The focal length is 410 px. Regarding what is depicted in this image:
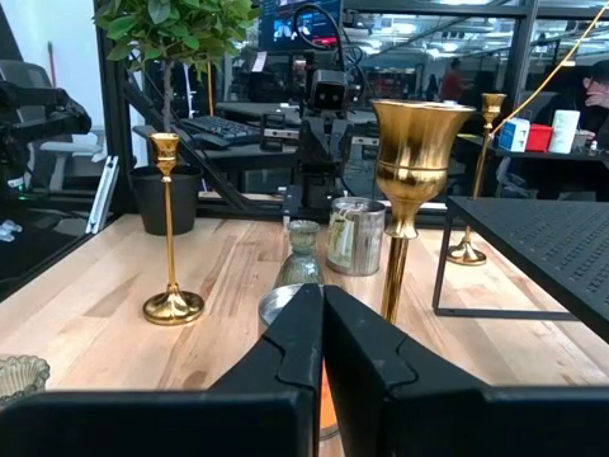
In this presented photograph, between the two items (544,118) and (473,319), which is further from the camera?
(544,118)

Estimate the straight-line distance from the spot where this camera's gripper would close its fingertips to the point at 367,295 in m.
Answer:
0.424

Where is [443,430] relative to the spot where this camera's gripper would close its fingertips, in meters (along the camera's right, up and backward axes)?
(0.008, -0.002, 0.067)

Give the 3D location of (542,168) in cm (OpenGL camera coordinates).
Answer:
(137.6, 35.0, -242.0)

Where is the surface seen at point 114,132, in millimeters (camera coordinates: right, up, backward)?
(-338, 171, -716)

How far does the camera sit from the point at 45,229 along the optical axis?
0.663 metres

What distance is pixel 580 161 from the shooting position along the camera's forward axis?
237.2 centimetres

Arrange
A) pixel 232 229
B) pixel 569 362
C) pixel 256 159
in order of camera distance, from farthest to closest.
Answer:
pixel 256 159 > pixel 232 229 > pixel 569 362

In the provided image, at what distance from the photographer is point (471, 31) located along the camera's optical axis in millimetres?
3401

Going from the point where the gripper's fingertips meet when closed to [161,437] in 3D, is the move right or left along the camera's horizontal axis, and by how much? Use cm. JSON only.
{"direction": "left", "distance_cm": 1.9}

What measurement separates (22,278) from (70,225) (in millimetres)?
212

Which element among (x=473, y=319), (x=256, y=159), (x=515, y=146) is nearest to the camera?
(x=473, y=319)

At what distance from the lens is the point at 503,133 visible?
234.3cm

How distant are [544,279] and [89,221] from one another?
2.170ft

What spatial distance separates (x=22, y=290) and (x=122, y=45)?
346 mm

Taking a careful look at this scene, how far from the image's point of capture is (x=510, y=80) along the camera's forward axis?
3435 mm

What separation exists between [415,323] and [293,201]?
1.253 ft

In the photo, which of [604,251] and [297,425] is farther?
[604,251]

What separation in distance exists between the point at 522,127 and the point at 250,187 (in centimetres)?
172.4

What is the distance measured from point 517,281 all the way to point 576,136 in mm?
2266

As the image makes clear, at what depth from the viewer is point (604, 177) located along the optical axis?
238.8cm

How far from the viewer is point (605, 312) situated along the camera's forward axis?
22.7cm

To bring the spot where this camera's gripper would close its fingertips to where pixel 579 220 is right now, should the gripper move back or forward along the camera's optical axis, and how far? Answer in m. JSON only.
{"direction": "forward", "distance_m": 0.280}

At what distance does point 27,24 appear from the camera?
8.028ft

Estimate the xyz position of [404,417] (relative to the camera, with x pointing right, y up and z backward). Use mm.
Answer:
(13, -24, -53)

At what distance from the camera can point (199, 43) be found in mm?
572

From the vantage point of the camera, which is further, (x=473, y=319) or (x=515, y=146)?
(x=515, y=146)
